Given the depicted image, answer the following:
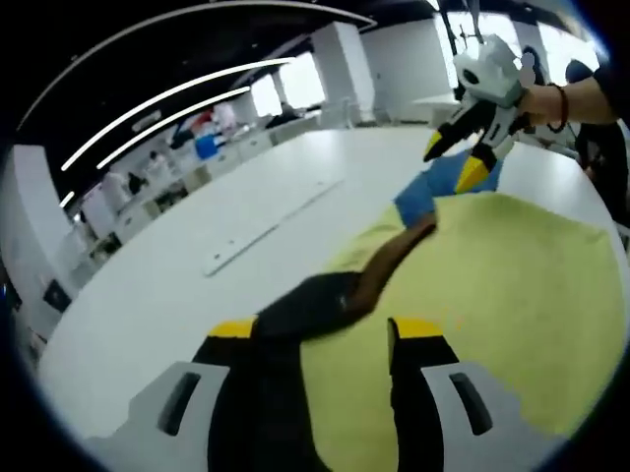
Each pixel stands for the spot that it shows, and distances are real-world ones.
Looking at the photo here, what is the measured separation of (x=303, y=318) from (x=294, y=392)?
58mm

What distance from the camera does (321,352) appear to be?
0.14 meters

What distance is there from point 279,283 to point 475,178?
240 mm

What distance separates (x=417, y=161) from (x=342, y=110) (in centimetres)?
229.5

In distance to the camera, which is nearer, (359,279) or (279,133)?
(359,279)

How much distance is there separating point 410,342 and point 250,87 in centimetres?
718.1

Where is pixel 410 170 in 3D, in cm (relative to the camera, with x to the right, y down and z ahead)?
(16.2, -11.0, 34.8)

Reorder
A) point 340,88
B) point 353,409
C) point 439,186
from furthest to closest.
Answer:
point 340,88
point 439,186
point 353,409

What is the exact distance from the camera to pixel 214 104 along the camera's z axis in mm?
4749

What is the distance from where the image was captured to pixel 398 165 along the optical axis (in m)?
0.38

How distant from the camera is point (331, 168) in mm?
452

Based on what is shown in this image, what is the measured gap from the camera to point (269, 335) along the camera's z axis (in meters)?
0.14

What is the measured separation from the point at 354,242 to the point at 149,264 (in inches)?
16.99

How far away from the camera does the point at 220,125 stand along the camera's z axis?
497.7 cm

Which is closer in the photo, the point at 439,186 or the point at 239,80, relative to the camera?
the point at 439,186

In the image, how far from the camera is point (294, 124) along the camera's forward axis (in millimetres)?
2409

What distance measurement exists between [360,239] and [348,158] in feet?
1.02

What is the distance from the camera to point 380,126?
304.7 cm

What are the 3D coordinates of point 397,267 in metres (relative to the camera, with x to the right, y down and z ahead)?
(0.068, 0.034, 0.181)

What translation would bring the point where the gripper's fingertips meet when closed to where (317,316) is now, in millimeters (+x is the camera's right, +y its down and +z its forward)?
(-1, 13, 24)

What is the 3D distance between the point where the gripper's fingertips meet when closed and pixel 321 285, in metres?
0.04

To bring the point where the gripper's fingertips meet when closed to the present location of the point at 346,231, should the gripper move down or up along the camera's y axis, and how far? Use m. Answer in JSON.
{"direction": "up", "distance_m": 0.050}

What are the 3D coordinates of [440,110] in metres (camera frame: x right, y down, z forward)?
(1.064, -1.086, 1.439)

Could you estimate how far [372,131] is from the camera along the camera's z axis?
0.70 meters

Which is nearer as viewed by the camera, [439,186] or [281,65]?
[439,186]

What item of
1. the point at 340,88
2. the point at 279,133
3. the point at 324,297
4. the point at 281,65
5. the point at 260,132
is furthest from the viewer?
the point at 281,65

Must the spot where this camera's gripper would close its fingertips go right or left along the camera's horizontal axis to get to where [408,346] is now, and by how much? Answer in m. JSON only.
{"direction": "right", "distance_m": 0.039}
